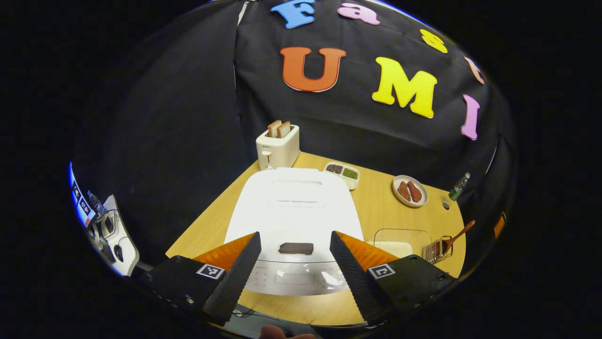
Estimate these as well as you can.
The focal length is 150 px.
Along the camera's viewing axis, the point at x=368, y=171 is 70cm out.
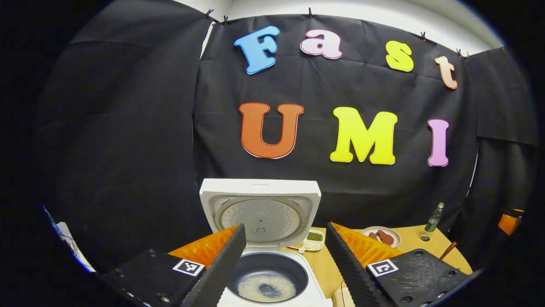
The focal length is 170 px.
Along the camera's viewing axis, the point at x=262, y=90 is 86cm out.
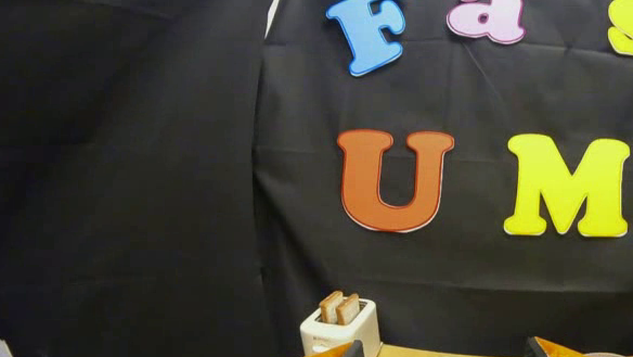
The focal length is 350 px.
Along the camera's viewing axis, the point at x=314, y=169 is 105cm out.
